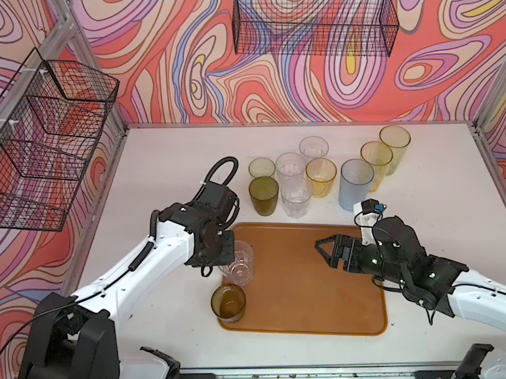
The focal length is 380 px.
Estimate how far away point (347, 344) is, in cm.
81.7
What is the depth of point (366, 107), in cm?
122.4
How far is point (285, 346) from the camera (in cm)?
81.4
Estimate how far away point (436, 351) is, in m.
0.818
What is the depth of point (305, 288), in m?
0.891
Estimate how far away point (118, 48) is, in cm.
104.6
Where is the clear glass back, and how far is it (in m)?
(312, 146), 1.125 m
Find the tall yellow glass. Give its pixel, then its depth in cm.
(378, 155), 104.3 cm
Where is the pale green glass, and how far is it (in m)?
(258, 167), 1.038 m
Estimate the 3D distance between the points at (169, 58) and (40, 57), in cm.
33.7
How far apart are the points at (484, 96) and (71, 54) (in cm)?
122.2
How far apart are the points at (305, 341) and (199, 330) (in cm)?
23.5
